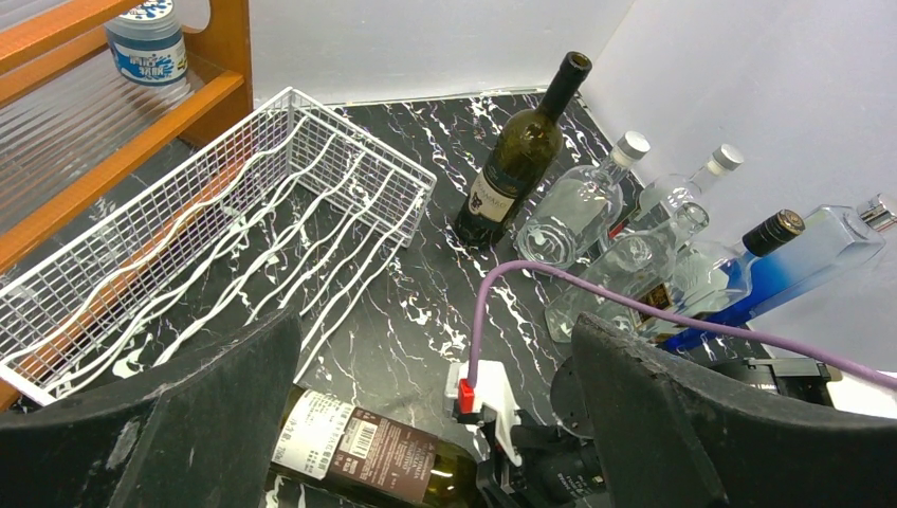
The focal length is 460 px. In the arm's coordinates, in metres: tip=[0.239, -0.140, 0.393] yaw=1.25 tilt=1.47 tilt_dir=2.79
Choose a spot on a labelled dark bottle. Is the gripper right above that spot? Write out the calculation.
Labelled dark bottle: pixel (347, 450)
Spot straight below the gripper: (333, 459)
Offset right in the image ≈ 0.010 m
Offset up in the image ≈ 0.007 m
Image right, in the arm's axes = (cos(yaw), sin(yaw)) = (cos(1.25), sin(1.25)) = (0.315, 0.949)
Image up, in the arm's axes = (-sin(yaw), cos(yaw)) = (-0.949, 0.315)
Move = offset right * image right + offset up * image up = 0.010 * (0.315, 0.949) + 0.007 * (-0.949, 0.315) = (-0.003, 0.012) m
Goal = tip + move = (0.239, -0.140) + (-0.003, 0.012) = (0.236, -0.128) m
Length of the move = sqrt((-0.003)^2 + 0.012^2) = 0.012 m
Lined up (within 0.02 m)? 0.012 < 0.02, so yes
